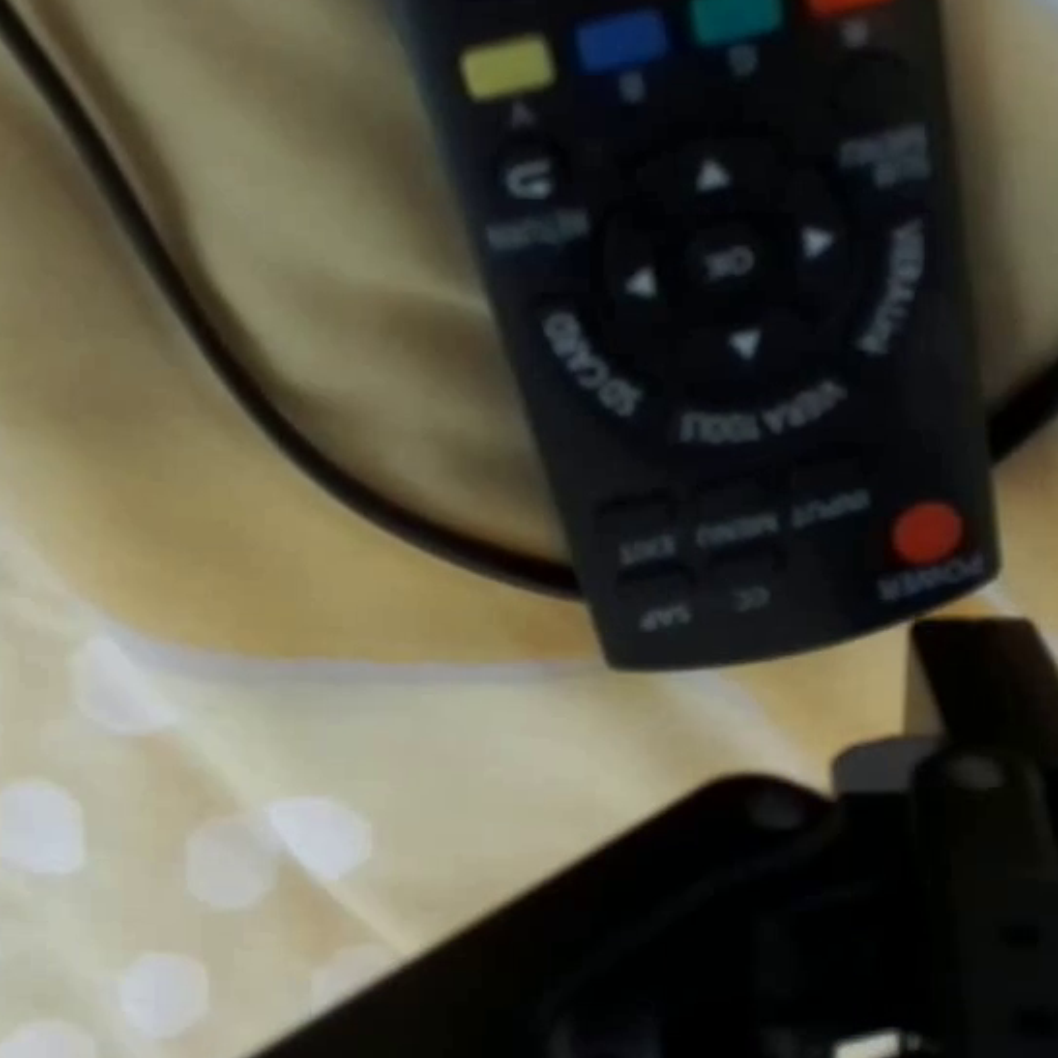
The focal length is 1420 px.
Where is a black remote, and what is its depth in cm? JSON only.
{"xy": [668, 10], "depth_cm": 12.8}
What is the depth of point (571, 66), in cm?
13.0
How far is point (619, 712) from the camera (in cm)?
19.1
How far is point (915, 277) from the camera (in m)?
0.145
